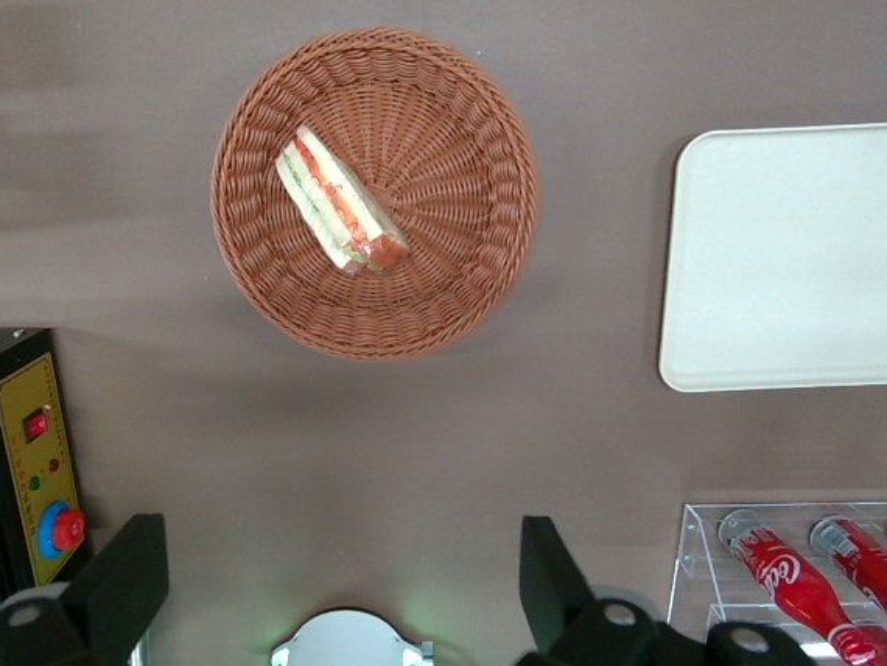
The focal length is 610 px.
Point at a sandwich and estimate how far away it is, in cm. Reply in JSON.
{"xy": [355, 231], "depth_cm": 48.0}
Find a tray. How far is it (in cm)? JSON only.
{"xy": [778, 246], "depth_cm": 60.0}
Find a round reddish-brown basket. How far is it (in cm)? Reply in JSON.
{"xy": [425, 128], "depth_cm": 55.8}
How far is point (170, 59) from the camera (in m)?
0.56
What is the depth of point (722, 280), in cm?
61.2
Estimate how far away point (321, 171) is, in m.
0.51
